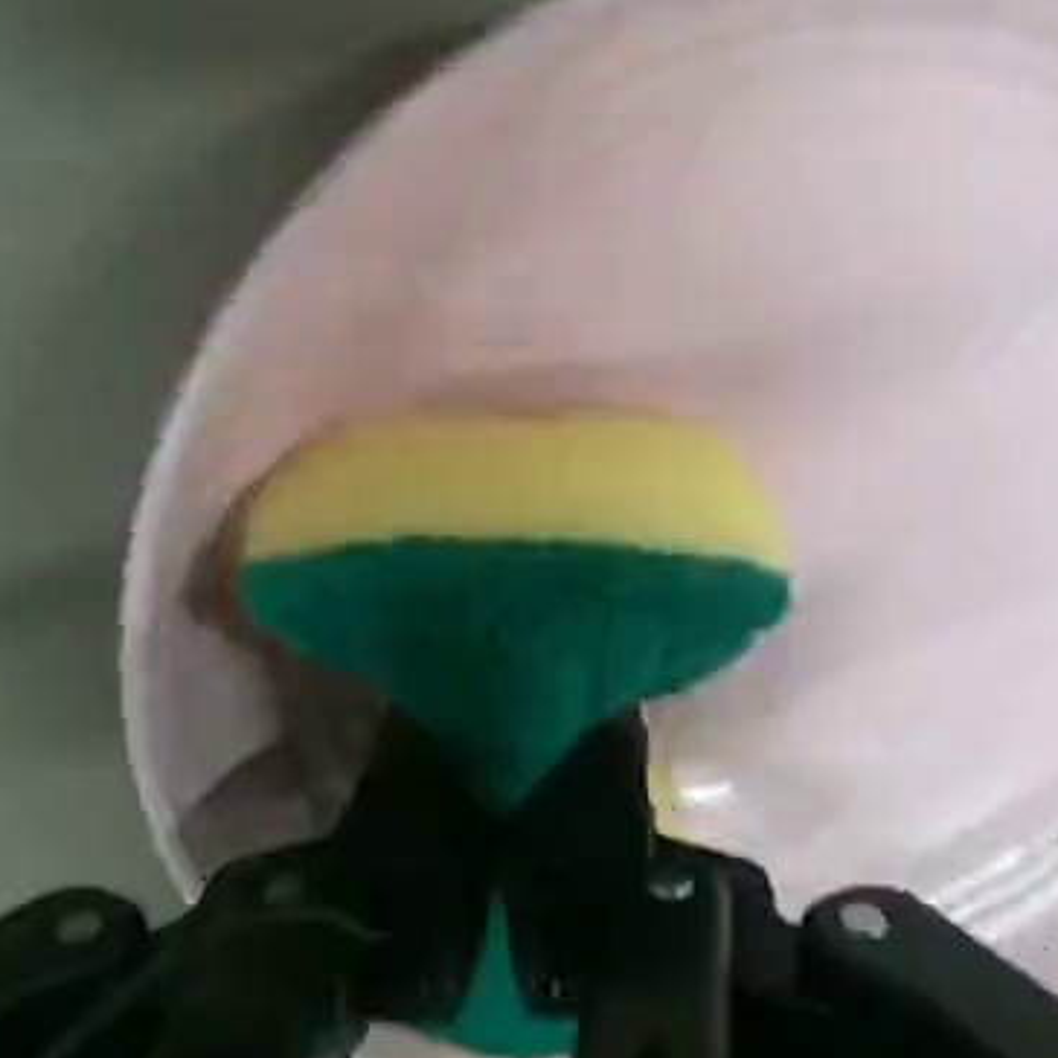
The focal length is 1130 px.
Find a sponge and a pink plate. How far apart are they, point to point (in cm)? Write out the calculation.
Sponge: pixel (524, 574), depth ≈ 13.8 cm
Pink plate: pixel (1039, 210), depth ≈ 15.6 cm
Offset in the image plane ≈ 8.5 cm
Depth offset = 15.6 − 13.8 = 1.8 cm
Straight-line distance = √(offset in the image plane² + depth offset²) = √(8.5² + 1.8²) = 8.7 cm
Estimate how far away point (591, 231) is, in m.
0.146
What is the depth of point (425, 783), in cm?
12.3
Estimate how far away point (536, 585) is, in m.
0.138
